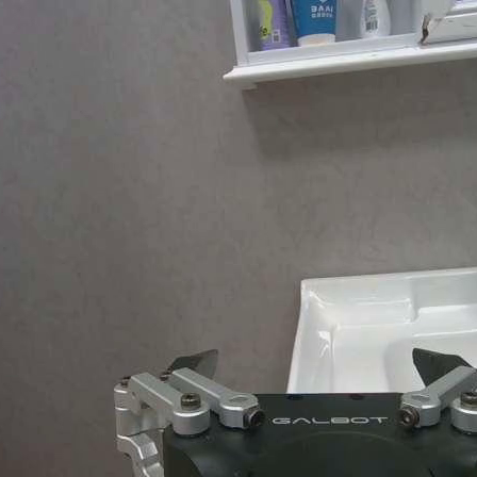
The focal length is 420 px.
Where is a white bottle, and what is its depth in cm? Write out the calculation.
Position in the image: (374, 26)
Edge pixels: (361, 19), (390, 19)
Size in pixels = 390 - 361 = 29 px
Physical size: about 4.4 cm
Depth = focal length * physical size / size in pixels = 420 * 4.4 / 29 = 63.7 cm
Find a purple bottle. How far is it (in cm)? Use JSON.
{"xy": [275, 36], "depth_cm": 63.6}
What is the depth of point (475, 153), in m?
0.756
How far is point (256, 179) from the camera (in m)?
0.801
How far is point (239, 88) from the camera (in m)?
0.753
